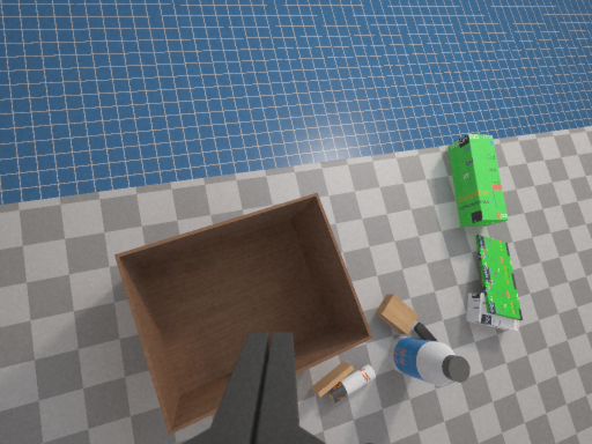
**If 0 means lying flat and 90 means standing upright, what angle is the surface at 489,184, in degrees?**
0

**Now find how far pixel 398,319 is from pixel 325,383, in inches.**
6

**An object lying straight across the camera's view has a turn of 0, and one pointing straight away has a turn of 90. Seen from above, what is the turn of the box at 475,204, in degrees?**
87

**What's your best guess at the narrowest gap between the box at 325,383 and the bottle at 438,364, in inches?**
3

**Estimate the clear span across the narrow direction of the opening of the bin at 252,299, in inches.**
7

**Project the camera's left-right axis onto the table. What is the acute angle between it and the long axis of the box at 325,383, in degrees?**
33

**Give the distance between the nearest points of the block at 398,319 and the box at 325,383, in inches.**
3

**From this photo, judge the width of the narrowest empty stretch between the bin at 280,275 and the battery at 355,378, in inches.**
3

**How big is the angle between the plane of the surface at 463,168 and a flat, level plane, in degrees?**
90

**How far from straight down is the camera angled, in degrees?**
19

